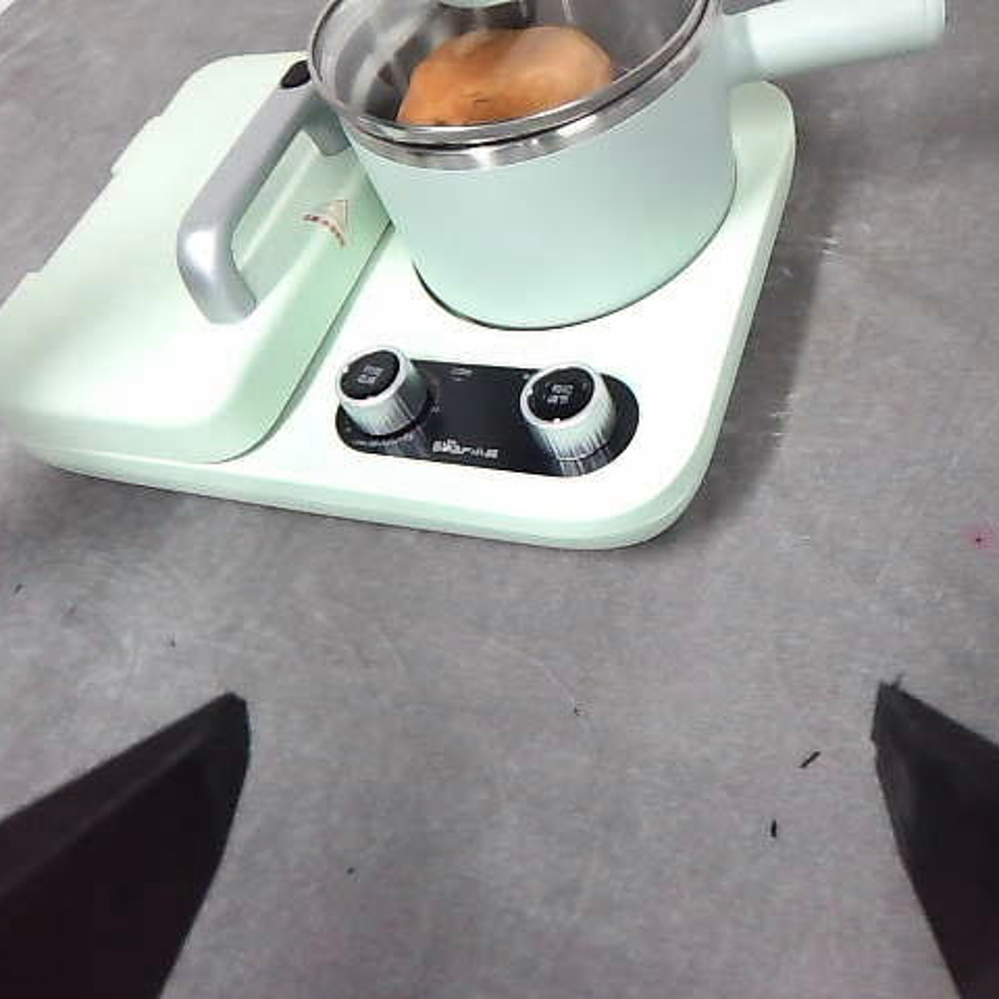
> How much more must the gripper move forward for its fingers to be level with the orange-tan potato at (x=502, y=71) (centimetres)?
28.7 cm
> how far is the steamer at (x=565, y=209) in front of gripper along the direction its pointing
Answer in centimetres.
25.7 cm
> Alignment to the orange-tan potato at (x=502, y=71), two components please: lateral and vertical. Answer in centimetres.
Left by 2.2 cm; up by 9.3 cm
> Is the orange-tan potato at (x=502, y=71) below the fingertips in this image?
No
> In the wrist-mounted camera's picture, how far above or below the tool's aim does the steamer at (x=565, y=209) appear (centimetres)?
Up by 4.6 cm
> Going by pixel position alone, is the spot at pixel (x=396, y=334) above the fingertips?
Yes
